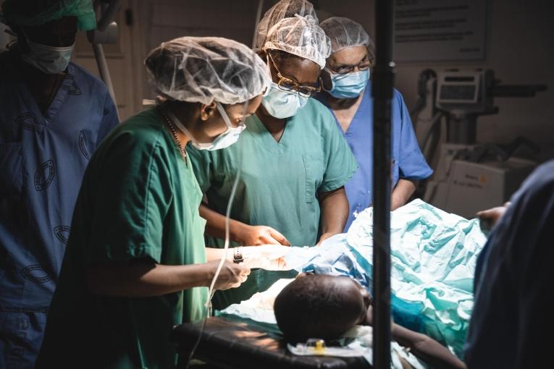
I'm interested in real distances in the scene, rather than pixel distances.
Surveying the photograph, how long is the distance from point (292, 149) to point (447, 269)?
74 centimetres

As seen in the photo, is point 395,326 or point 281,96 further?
point 281,96

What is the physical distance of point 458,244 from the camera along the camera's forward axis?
2.04m

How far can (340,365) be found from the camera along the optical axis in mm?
1327

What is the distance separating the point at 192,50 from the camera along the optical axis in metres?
1.61

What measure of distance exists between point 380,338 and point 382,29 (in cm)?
59

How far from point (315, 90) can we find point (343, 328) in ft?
3.53

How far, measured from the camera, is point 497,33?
413cm

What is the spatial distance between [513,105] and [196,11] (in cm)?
250

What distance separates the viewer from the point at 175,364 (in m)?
1.66

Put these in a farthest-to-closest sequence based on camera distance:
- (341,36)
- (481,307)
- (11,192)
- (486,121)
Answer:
(486,121) → (341,36) → (11,192) → (481,307)

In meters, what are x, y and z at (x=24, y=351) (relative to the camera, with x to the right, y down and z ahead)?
(-0.88, 0.58, 2.11)

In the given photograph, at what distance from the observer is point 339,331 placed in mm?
1492

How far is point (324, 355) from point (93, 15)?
161 cm

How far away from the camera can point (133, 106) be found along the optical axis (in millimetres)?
4688

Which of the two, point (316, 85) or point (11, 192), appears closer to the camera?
point (11, 192)

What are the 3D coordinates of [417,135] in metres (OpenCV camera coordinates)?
(1.06, -0.37, 4.58)

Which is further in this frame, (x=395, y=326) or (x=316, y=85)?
(x=316, y=85)

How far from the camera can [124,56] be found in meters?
4.59

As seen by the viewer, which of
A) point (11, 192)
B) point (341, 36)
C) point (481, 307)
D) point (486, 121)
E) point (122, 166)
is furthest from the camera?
point (486, 121)

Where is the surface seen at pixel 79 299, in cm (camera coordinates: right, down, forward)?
(-53, 31, 162)

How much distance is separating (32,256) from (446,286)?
1421 mm

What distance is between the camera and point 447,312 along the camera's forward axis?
172 centimetres
